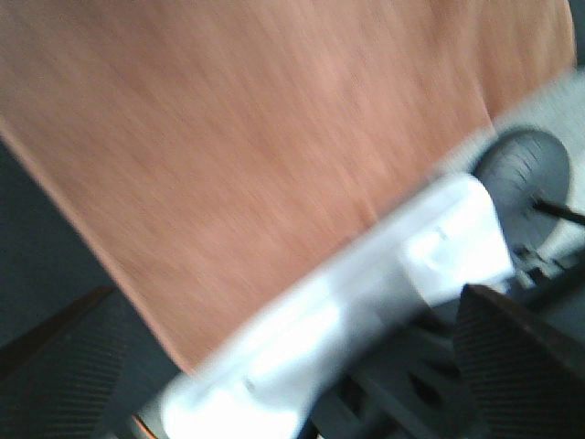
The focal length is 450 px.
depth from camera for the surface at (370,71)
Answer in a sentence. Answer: The distance from the camera to the surface at (370,71) is 257mm.
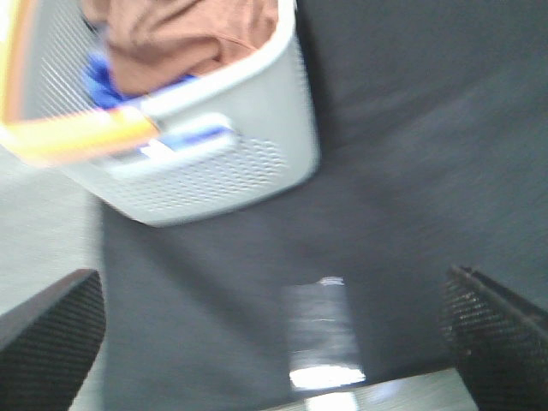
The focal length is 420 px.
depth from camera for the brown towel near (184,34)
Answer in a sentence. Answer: The distance from the camera to the brown towel near (184,34) is 439mm.
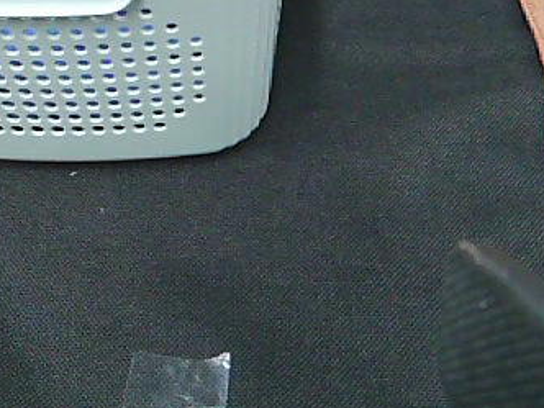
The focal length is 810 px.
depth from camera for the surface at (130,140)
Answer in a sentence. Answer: The distance from the camera to the surface at (130,140) is 402mm.
